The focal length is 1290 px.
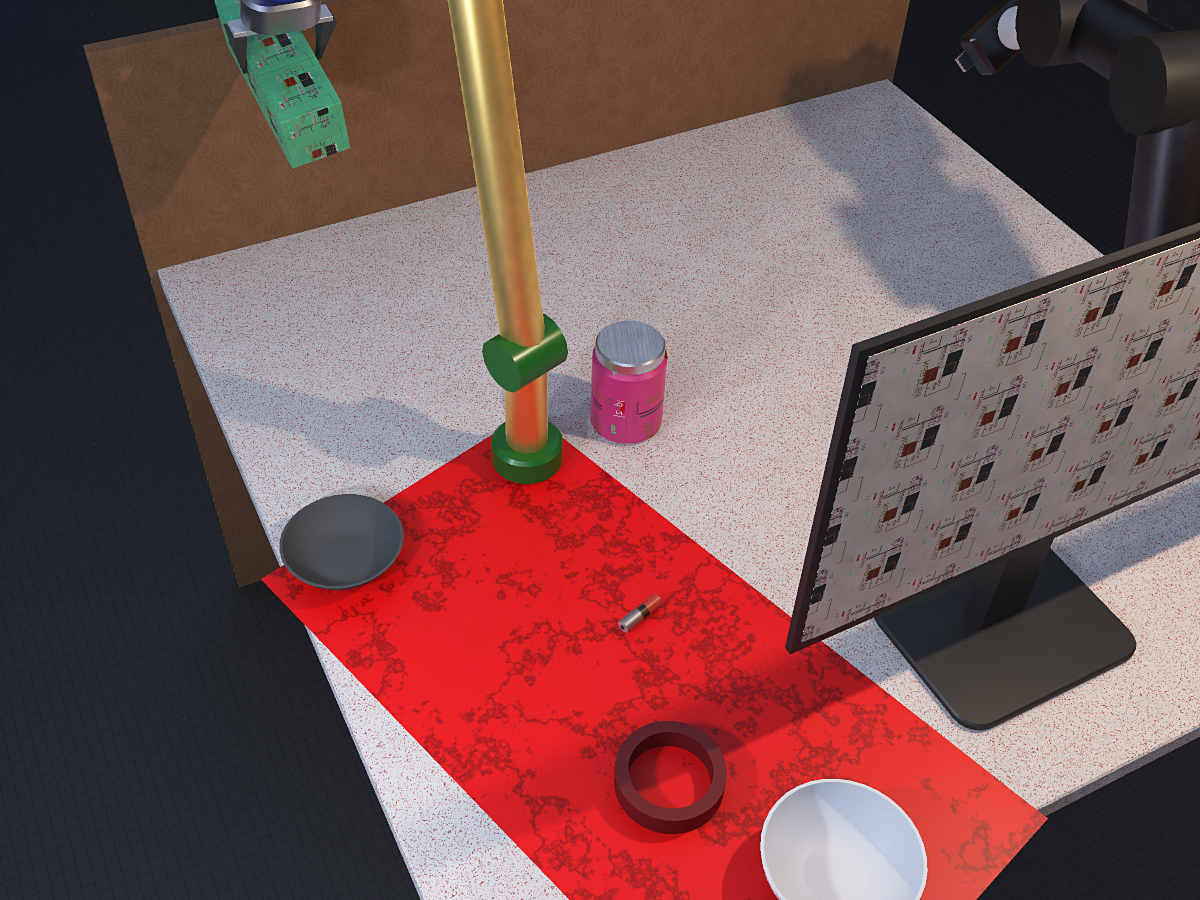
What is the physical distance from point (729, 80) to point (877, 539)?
3.437 feet

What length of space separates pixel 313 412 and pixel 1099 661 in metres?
0.882

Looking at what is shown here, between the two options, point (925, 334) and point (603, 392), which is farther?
point (603, 392)

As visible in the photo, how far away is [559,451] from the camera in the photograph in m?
1.405

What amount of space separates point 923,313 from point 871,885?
783mm

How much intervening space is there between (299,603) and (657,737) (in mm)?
387

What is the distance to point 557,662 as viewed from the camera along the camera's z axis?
4.106 feet

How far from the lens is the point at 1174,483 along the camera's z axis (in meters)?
1.240

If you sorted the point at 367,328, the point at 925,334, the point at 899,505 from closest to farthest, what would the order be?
the point at 925,334 → the point at 899,505 → the point at 367,328

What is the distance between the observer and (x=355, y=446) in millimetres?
1445

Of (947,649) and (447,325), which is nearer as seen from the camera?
(947,649)

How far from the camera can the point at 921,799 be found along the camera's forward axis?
45.67 inches

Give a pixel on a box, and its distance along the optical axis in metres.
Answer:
[291,92], 1.345 metres

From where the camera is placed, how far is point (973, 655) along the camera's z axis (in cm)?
125.8

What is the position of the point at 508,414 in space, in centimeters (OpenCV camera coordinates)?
(-9.7, -3.8, 136.6)

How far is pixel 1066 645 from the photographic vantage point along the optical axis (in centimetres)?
127.0

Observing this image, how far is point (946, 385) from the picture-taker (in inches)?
36.38

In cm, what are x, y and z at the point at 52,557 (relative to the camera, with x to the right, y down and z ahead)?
(-91.5, 18.0, 215.5)
